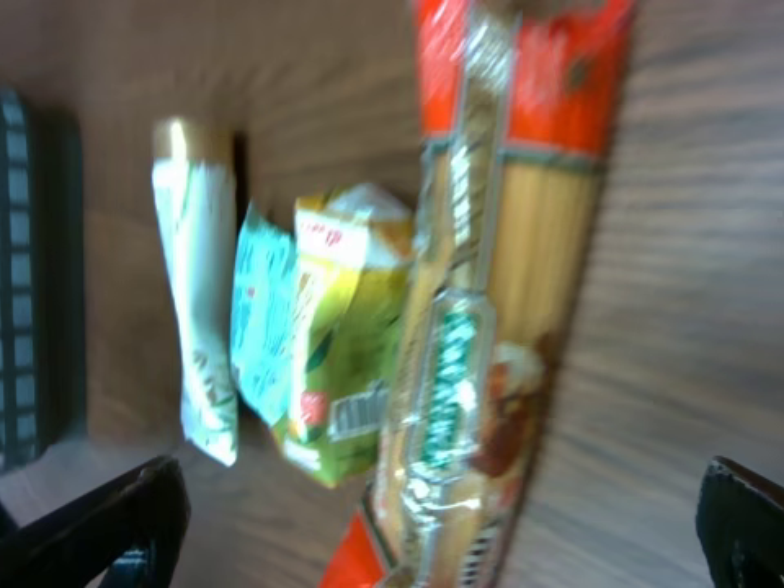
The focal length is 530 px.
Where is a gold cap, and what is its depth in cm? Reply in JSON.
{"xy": [188, 139], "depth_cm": 31.7}
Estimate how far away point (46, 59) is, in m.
0.539
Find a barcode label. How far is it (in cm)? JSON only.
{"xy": [355, 418], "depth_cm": 25.3}
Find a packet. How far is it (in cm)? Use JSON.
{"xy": [355, 229], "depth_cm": 22.4}
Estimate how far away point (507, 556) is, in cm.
24.7
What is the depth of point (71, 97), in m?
0.509
